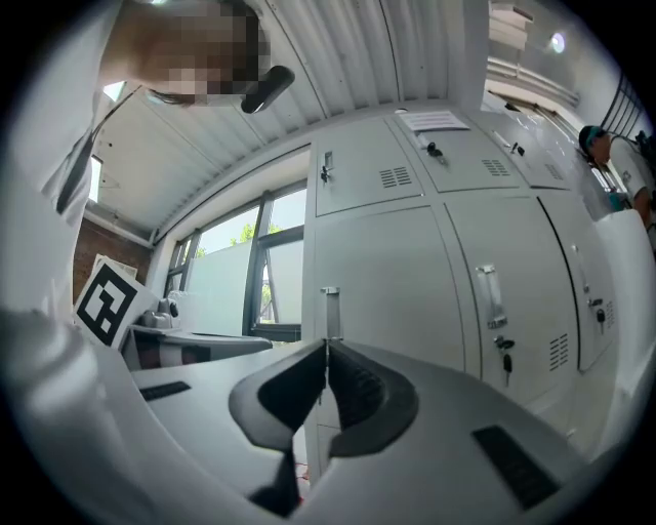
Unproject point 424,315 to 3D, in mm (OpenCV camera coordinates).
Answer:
(154, 86, 222)

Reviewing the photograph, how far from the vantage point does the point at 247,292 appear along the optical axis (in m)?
1.256

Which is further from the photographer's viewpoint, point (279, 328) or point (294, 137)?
point (294, 137)

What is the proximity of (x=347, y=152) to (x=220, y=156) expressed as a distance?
1881mm

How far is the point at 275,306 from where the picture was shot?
124.1cm

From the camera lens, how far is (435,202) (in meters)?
0.275

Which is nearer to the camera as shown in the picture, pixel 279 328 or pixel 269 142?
pixel 279 328

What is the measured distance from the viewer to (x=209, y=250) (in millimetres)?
1887

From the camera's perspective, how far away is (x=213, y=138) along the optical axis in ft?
3.813

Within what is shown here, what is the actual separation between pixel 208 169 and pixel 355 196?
7.286 feet

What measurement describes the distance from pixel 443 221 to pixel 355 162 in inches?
11.17

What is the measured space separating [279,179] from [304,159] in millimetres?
385

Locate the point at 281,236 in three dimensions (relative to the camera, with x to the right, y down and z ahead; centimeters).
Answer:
(-43.2, -23.4, 132.9)

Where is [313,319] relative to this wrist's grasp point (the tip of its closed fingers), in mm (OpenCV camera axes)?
(-25, 55, 177)

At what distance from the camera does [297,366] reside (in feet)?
0.243

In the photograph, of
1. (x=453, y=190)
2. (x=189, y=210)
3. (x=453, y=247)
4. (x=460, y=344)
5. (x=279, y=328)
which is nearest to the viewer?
(x=460, y=344)

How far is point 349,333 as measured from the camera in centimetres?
25.3

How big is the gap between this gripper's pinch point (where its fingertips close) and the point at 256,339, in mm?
82

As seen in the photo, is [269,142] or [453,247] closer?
[453,247]

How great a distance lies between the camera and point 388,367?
65mm

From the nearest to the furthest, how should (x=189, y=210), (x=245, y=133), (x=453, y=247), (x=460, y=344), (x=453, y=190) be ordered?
1. (x=460, y=344)
2. (x=453, y=247)
3. (x=453, y=190)
4. (x=245, y=133)
5. (x=189, y=210)

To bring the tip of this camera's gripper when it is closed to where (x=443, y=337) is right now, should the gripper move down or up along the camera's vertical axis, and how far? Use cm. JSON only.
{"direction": "down", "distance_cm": 6.7}

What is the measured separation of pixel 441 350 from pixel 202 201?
2.684 m

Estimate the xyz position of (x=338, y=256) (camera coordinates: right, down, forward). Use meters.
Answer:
(0.018, -0.012, 0.309)

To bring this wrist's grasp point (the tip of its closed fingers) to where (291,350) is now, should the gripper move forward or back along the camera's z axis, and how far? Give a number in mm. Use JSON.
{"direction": "back", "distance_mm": 19}

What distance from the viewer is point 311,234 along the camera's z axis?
0.353 m

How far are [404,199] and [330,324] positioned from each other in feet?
0.974
